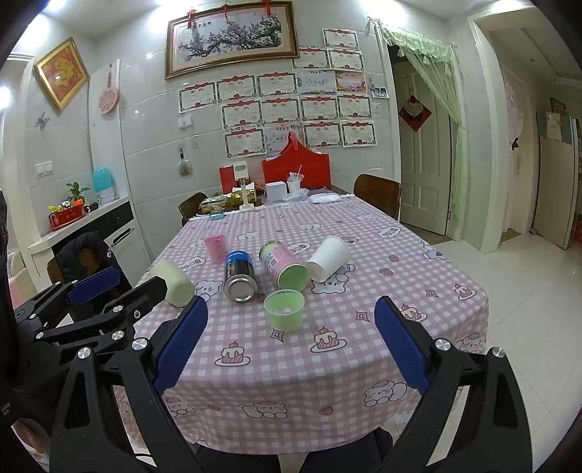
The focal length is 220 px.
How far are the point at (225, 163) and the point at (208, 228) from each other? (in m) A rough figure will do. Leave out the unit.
0.8
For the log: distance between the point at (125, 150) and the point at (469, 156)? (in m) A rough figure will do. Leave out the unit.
3.1
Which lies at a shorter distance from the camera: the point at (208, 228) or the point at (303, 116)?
point at (208, 228)
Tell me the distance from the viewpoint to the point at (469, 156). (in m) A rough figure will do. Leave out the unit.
1.6
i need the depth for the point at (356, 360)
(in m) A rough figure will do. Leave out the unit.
0.3
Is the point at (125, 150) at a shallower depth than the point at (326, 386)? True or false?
False
